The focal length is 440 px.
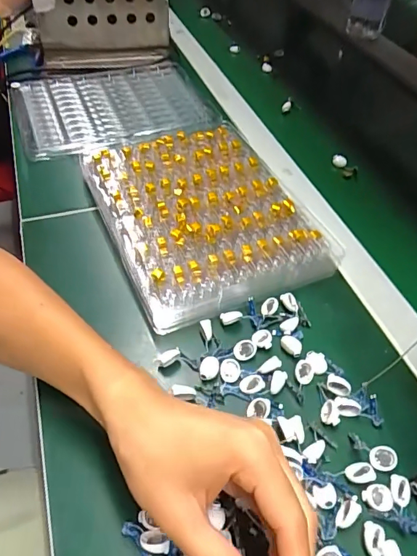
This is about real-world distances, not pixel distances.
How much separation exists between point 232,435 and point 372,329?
0.231m

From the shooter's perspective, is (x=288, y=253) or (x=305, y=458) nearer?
(x=305, y=458)

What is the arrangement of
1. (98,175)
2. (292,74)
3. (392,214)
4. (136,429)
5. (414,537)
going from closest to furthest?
(136,429) < (414,537) < (98,175) < (292,74) < (392,214)

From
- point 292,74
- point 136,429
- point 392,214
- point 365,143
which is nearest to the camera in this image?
point 136,429

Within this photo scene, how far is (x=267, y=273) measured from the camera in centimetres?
40.9

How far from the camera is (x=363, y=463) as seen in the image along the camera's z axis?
12.16 inches

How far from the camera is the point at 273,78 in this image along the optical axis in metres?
0.820

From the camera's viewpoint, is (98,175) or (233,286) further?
(98,175)

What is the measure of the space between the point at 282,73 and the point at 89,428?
29.26 inches

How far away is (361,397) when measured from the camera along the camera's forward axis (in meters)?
0.352

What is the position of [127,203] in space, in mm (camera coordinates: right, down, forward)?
(-86, -79, 467)

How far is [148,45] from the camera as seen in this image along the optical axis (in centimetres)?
72.2

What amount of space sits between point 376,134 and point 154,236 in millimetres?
1081

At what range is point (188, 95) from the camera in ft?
2.136

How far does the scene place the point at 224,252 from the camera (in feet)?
1.361

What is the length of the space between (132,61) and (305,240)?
18.44 inches

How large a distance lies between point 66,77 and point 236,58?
342 millimetres

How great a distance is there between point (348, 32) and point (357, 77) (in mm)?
158

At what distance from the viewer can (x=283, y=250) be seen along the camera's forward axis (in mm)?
421

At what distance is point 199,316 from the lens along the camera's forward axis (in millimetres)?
386

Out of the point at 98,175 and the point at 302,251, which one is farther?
the point at 98,175

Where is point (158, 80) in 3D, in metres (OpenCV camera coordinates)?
(-0.077, -0.306, 0.683)

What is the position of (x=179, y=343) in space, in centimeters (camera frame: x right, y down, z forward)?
(-2.4, 5.5, 37.1)
